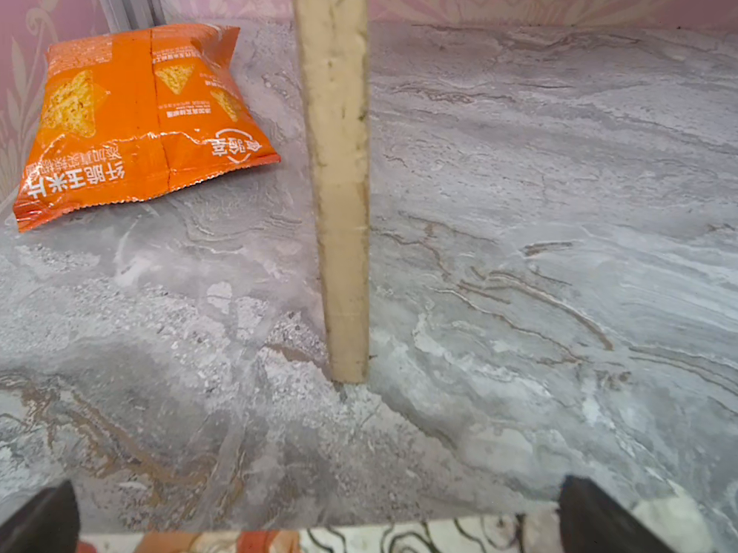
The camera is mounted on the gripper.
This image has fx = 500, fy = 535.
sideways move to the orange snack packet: 9 cm to the left.
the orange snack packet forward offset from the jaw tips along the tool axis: 18 cm.
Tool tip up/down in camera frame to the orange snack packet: Up.
